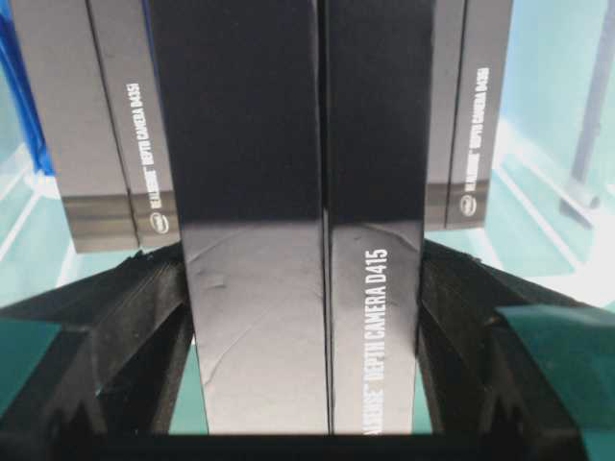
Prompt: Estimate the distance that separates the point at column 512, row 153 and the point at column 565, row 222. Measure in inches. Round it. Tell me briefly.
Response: roughly 3 inches

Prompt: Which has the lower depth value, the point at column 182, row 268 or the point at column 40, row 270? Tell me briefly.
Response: The point at column 182, row 268.

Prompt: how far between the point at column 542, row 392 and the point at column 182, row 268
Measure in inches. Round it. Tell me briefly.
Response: About 4 inches, straight-line.

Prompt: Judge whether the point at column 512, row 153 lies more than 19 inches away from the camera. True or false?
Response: False

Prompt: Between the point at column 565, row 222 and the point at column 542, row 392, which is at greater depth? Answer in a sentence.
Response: The point at column 565, row 222, it's more distant.

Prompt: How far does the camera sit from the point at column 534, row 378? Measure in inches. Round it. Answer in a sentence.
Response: I'd say 3 inches.

